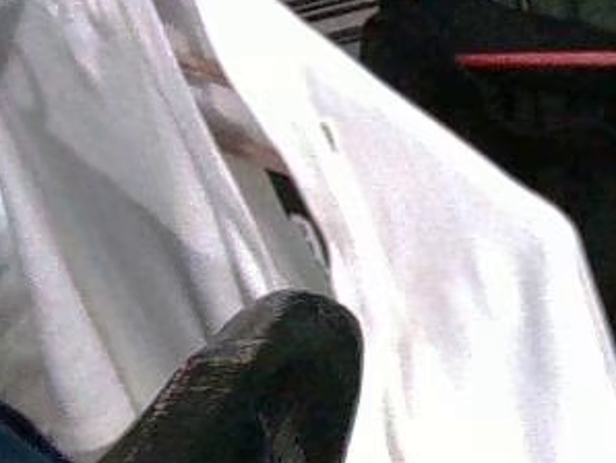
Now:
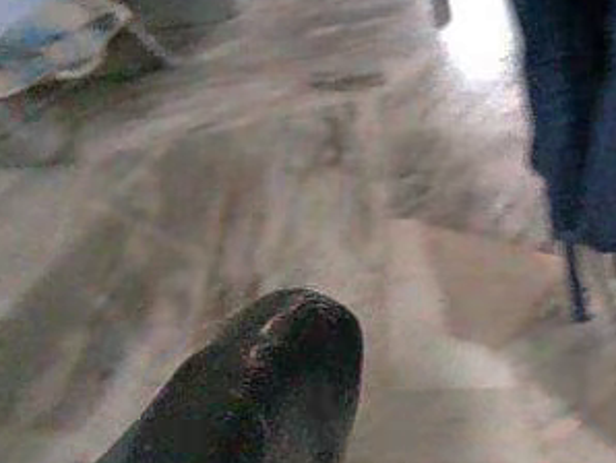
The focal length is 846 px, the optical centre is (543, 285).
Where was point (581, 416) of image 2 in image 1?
out of view
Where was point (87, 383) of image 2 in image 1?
out of view
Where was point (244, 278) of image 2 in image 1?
out of view
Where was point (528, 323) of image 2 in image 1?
out of view
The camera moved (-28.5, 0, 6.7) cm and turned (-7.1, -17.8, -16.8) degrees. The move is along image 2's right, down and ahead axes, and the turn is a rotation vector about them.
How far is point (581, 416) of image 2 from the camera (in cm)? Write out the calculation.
Match in image 1: out of view, so can't triangulate
Depth ≈ 103.5 cm
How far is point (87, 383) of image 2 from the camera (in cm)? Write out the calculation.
Match in image 1: out of view, so can't triangulate
Depth ≈ 116.9 cm
